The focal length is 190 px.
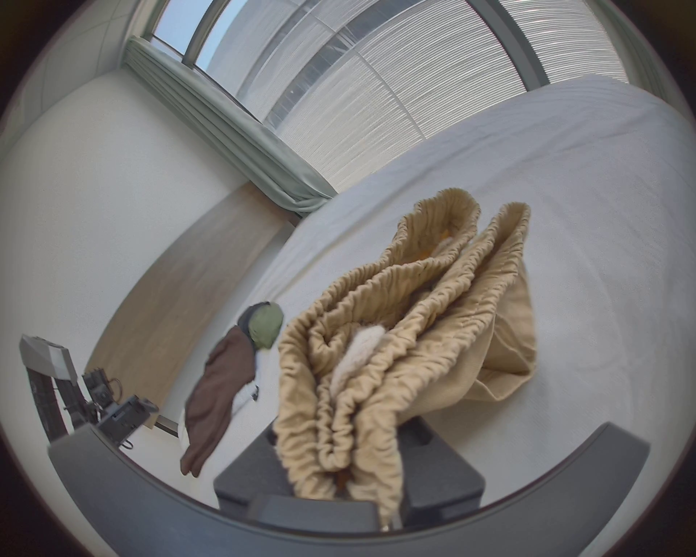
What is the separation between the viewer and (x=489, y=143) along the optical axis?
31.0 centimetres

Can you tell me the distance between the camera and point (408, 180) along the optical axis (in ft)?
1.577

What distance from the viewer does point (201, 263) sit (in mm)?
795

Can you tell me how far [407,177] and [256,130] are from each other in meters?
0.984

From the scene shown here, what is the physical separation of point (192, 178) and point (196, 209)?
23.0cm

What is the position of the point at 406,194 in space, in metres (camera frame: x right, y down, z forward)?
(0.139, -0.198, 0.408)

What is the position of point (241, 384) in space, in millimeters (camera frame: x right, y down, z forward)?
(-218, 217, 326)

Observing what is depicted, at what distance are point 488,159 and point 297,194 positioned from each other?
1.078 meters

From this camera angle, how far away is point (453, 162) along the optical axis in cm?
36.3

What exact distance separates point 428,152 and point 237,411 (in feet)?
2.961

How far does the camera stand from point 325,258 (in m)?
0.486

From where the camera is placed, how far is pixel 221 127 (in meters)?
0.814

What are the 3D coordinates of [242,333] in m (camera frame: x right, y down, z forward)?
(-0.278, 0.142, 0.447)

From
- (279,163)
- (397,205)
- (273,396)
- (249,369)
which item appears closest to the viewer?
(273,396)

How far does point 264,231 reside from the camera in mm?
1086

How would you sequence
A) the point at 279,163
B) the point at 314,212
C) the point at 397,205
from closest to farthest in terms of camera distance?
the point at 397,205 < the point at 279,163 < the point at 314,212

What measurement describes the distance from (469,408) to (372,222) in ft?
1.324

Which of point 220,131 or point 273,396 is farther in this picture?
point 220,131

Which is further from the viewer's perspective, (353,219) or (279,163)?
(279,163)

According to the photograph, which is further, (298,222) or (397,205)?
(298,222)

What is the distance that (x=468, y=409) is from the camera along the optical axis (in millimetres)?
99

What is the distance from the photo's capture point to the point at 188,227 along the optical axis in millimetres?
788

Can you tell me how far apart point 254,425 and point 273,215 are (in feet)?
3.853
